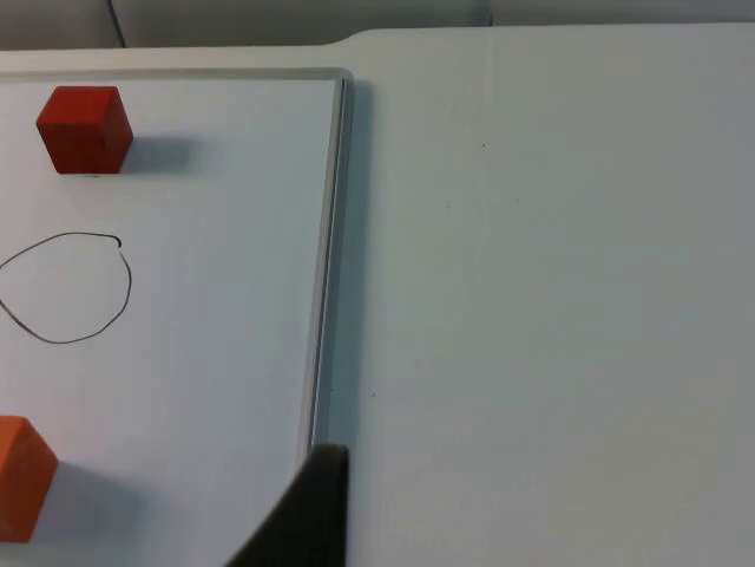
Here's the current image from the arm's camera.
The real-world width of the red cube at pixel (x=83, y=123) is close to 0.071 metres.
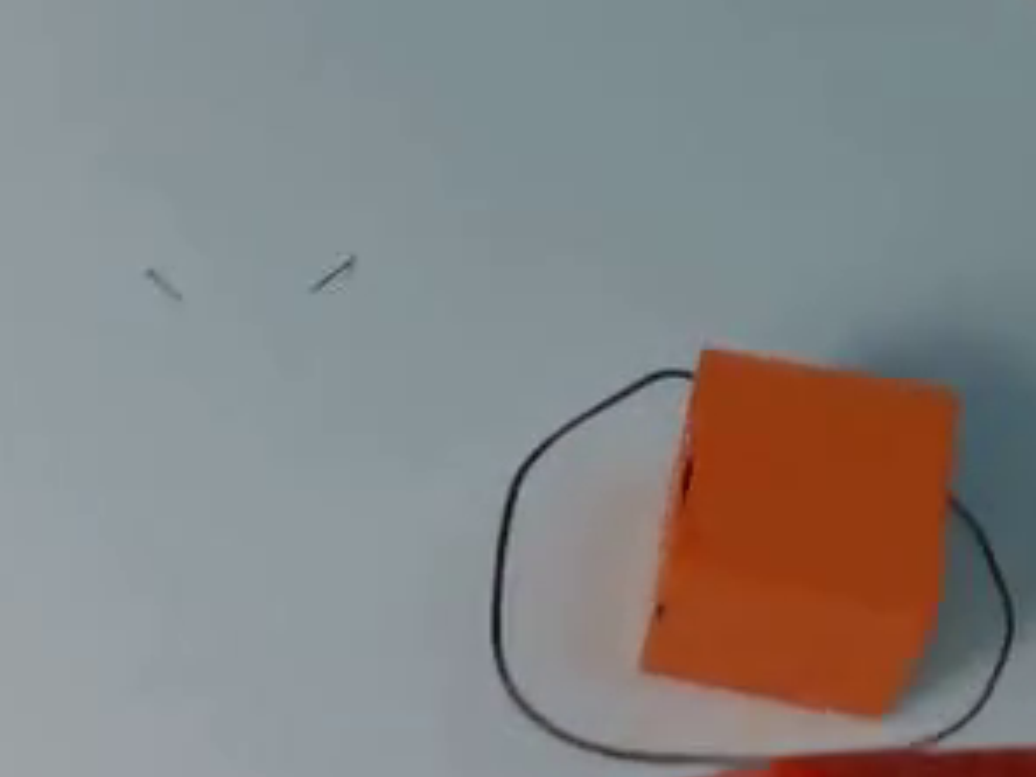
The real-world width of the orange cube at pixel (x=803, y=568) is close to 0.051 metres.
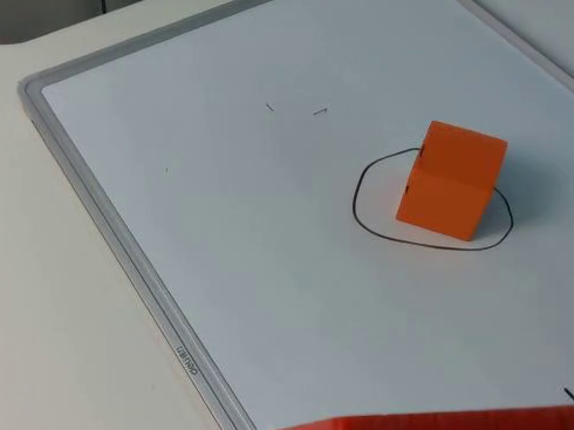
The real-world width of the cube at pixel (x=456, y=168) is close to 0.050 metres.
